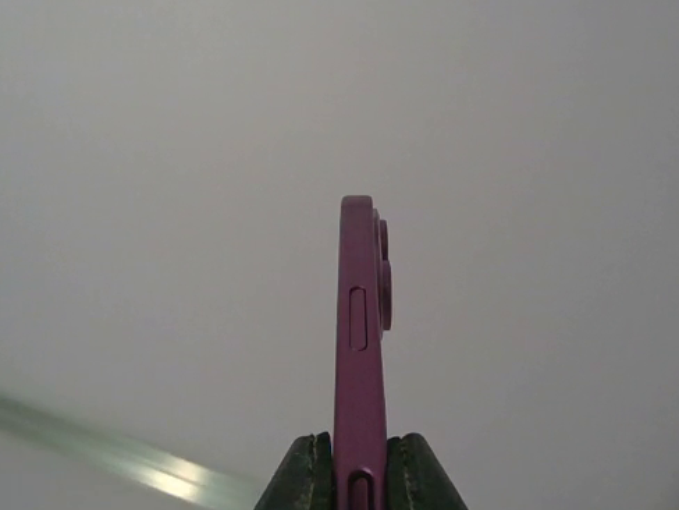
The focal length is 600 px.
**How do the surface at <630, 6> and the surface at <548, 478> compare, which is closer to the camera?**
surface at <630, 6>

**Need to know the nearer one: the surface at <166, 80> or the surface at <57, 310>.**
surface at <166, 80>

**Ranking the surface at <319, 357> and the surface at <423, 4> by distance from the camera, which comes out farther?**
surface at <319, 357>

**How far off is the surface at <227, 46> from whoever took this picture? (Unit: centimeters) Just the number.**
49.1

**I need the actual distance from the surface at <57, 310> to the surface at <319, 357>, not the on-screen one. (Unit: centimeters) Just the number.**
29.4

